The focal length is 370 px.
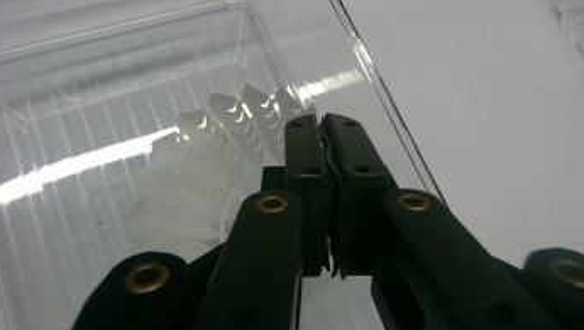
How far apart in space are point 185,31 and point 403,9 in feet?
0.447

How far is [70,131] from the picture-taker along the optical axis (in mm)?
173

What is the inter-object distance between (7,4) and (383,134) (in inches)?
8.15

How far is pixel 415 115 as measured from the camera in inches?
8.31

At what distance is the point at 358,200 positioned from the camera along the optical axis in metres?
0.085

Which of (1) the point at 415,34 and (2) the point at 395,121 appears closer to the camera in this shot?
(2) the point at 395,121

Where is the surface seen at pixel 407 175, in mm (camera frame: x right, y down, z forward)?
(63, 6, 199)

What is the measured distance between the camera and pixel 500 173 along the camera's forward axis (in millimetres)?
211

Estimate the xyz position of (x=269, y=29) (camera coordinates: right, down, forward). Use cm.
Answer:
(-1.3, -7.8, 21.0)

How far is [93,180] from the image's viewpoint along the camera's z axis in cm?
16.9

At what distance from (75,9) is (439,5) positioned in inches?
8.55

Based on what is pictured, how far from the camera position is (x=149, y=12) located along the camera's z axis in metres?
0.198

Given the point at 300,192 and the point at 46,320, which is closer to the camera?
the point at 300,192

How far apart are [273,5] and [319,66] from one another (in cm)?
4.6

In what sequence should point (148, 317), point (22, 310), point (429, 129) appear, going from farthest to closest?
1. point (429, 129)
2. point (22, 310)
3. point (148, 317)

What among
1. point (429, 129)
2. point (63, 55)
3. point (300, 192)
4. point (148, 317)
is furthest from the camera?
point (429, 129)

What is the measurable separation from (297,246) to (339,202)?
0.024 metres

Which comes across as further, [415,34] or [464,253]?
[415,34]

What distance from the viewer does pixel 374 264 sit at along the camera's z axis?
0.086 metres

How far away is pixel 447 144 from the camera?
8.25 inches

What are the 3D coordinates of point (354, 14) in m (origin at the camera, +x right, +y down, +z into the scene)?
(0.038, -0.093, 0.224)

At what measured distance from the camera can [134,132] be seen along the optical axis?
0.178 m
